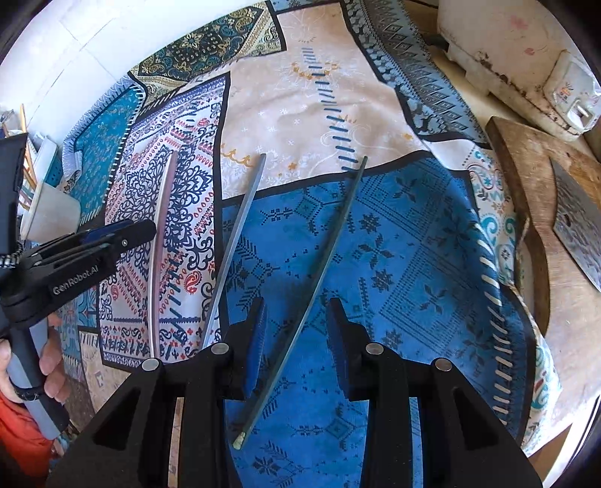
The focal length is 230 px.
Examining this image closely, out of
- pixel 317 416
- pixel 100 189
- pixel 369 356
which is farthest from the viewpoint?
pixel 100 189

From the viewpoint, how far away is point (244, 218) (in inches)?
6.50

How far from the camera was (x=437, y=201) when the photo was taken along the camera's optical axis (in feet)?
0.420

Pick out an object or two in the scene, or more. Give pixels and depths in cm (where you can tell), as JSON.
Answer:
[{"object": "white appliance", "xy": [518, 56]}, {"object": "cleaver", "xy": [579, 222]}, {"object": "dark chopstick", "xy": [318, 289], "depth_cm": 14.2}, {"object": "grey chopstick", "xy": [233, 241], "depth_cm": 16.2}, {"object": "wooden cutting board", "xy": [545, 210]}]

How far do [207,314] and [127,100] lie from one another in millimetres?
416

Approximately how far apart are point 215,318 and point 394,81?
27.1 cm

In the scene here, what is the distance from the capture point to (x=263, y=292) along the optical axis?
0.489ft

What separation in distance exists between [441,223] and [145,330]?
0.246 meters

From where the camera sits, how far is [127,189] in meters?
0.214

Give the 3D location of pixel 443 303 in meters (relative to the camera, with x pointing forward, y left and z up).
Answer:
(0.122, -0.095, -0.035)

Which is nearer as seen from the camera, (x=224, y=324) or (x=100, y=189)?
(x=224, y=324)

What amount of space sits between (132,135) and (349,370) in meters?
0.371

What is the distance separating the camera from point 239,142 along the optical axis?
182 millimetres

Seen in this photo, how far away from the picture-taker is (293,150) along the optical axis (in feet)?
0.561

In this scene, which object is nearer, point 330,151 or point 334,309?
point 334,309

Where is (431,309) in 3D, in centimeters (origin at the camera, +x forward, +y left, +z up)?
(12.3, -8.6, -3.9)

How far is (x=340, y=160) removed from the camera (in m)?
0.161

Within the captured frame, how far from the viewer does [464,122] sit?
147 mm
